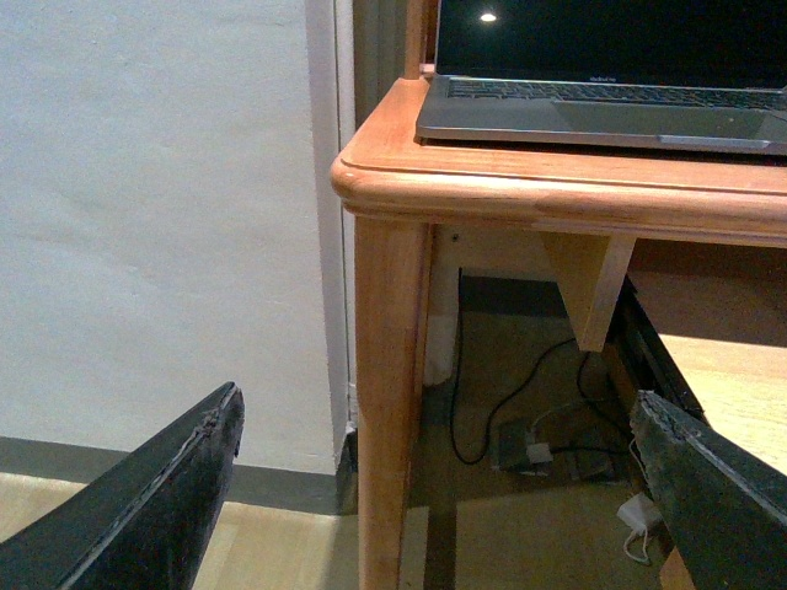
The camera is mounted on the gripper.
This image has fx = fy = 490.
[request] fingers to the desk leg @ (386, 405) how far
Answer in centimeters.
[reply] 25.3 centimeters
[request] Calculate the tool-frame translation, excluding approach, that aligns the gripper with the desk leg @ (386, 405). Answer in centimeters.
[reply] left: 1.3 centimeters and down: 16.8 centimeters
